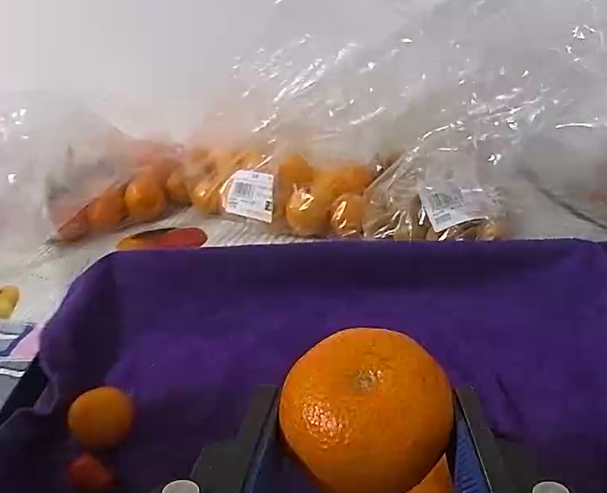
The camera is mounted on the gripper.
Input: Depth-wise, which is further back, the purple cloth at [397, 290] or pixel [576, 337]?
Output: The purple cloth at [397, 290]
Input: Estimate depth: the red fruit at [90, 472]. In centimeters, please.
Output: Approximately 19.8 centimeters
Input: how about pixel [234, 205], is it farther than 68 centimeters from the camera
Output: No
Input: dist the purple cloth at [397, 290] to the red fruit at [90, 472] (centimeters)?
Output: Approximately 20.1 centimeters
